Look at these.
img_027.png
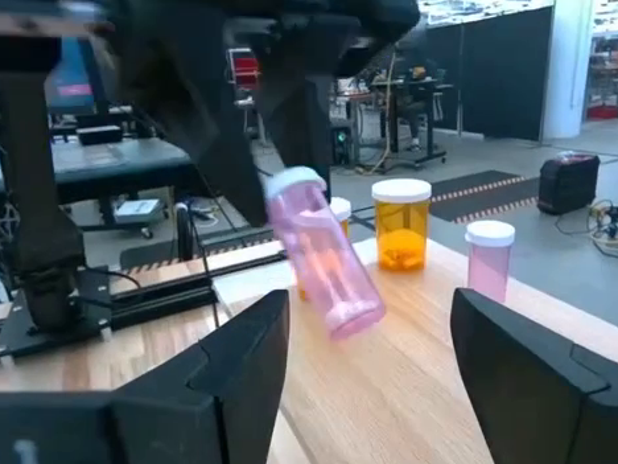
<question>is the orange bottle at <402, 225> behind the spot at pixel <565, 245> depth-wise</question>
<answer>nope</answer>
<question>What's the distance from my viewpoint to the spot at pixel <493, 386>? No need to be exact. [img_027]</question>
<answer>about 8 cm</answer>
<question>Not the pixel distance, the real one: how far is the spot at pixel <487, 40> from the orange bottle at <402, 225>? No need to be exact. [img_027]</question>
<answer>about 555 cm</answer>
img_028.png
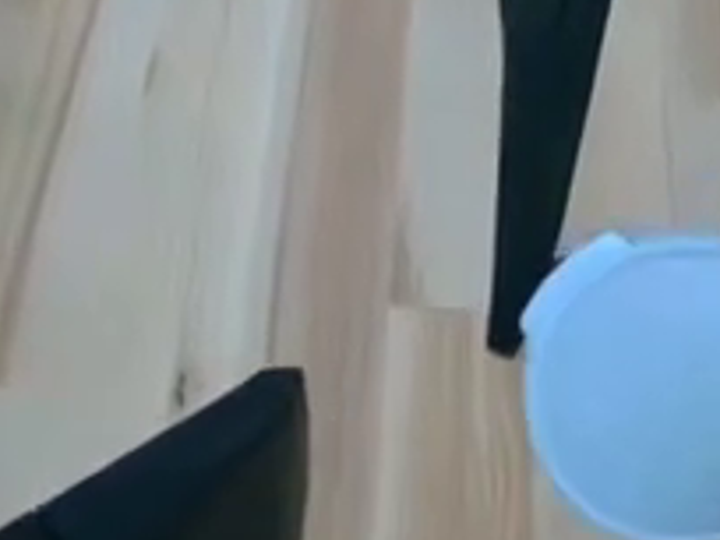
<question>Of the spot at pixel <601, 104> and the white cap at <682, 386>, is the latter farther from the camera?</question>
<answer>nope</answer>
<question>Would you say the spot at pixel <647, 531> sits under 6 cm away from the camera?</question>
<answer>nope</answer>
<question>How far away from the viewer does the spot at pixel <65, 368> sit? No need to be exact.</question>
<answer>about 35 cm</answer>
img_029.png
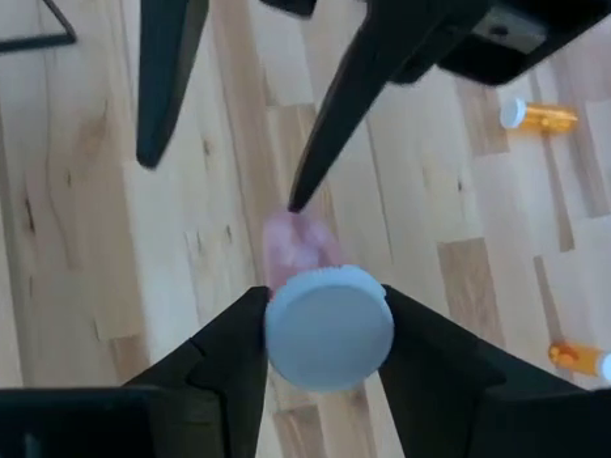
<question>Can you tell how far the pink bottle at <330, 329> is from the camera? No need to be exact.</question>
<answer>about 9 cm</answer>
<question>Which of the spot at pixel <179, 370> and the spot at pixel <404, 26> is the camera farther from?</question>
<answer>the spot at pixel <404, 26></answer>
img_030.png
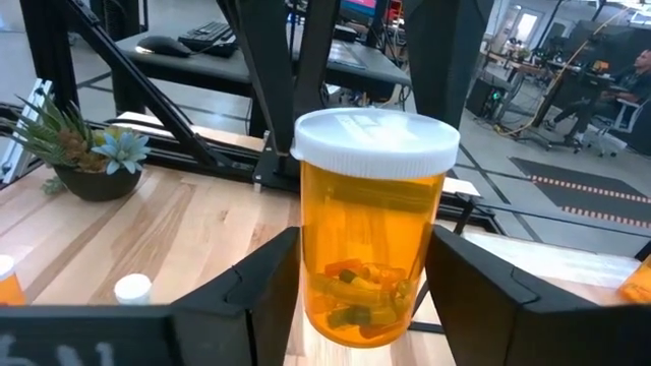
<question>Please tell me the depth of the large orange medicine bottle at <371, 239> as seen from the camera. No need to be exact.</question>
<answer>about 8 cm</answer>
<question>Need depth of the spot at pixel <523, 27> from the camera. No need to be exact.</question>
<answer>about 425 cm</answer>
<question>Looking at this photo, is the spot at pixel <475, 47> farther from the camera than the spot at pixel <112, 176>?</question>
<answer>nope</answer>
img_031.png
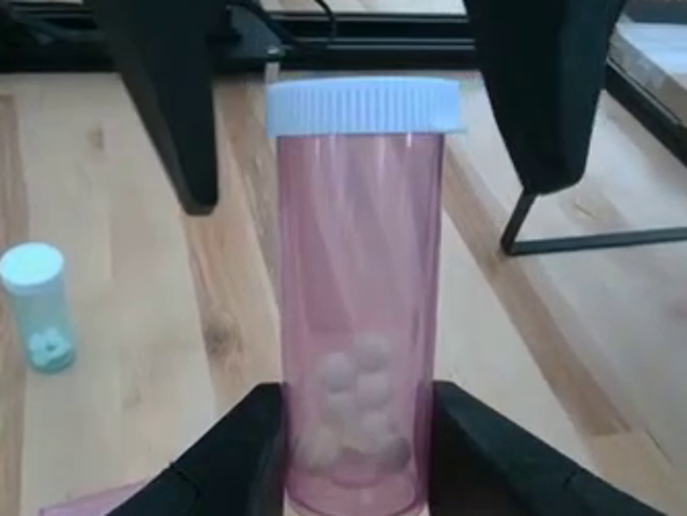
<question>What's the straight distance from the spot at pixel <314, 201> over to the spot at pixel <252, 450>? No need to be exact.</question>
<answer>about 3 cm</answer>
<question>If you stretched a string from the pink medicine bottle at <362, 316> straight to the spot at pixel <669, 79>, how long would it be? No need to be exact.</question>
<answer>about 27 cm</answer>
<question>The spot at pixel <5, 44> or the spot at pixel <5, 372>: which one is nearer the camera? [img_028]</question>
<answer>the spot at pixel <5, 372></answer>
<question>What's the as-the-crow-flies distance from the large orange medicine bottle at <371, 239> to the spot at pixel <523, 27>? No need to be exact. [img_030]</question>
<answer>about 528 cm</answer>
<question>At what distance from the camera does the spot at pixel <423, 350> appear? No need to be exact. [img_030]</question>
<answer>about 36 cm</answer>
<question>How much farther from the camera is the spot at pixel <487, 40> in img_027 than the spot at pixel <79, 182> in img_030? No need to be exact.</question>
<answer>455 cm</answer>
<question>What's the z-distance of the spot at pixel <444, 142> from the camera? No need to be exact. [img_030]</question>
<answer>about 8 cm</answer>
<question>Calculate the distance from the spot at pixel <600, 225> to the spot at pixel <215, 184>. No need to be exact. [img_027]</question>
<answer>about 325 cm</answer>
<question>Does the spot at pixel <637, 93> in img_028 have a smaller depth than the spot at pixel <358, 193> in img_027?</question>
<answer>yep</answer>
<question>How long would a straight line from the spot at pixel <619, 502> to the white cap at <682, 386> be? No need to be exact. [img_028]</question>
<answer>about 1 cm</answer>
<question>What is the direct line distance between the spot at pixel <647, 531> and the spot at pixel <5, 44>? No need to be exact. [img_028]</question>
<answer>about 36 cm</answer>
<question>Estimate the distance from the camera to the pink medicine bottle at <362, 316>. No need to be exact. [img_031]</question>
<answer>about 9 cm</answer>
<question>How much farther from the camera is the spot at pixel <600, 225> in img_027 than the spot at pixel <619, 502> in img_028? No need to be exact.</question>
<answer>265 cm</answer>
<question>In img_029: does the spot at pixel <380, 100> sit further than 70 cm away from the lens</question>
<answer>nope</answer>
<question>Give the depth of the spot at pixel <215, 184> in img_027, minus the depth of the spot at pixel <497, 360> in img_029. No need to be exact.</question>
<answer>10 cm</answer>
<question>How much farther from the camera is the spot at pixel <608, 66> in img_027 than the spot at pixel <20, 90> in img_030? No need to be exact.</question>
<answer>263 cm</answer>
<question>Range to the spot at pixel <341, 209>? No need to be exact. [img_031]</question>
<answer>about 9 cm</answer>
